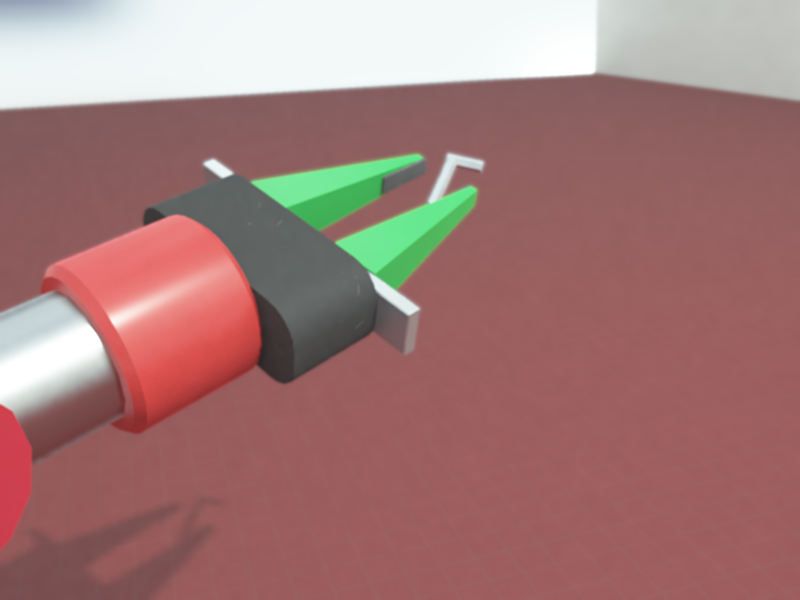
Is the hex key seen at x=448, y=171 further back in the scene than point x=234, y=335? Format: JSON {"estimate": true}
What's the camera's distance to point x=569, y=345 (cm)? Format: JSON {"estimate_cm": 103.8}
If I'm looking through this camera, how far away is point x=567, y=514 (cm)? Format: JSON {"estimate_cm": 70.2}
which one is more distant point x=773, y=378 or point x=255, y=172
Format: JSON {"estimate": "point x=255, y=172"}
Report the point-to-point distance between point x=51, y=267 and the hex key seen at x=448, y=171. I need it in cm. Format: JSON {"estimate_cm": 18.5}
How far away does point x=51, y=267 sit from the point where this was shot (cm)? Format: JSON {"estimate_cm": 28.0}
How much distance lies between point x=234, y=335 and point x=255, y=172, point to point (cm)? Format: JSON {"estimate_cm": 191.9}
